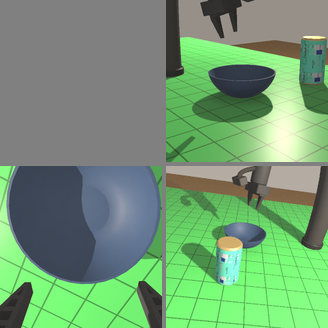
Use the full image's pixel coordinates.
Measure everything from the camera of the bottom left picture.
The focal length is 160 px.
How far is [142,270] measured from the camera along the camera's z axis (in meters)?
0.230

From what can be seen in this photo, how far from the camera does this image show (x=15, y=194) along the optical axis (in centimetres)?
17.2

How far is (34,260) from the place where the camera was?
0.190 m

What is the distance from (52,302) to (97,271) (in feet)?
0.400

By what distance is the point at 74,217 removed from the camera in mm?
214

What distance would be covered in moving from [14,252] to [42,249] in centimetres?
7.2

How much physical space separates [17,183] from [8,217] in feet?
0.121

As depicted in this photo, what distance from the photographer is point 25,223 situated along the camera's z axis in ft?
0.635

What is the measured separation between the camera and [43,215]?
0.684 feet

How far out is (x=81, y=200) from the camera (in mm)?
205

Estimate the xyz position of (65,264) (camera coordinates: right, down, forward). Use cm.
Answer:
(-2.1, 2.2, 20.8)

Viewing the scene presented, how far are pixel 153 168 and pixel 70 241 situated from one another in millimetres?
137

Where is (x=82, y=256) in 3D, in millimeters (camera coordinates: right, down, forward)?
(2, 13, 215)

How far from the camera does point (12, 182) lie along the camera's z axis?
0.161m

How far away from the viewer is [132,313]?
258mm

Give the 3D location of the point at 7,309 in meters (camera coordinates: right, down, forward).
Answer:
(-0.033, 0.028, 0.072)
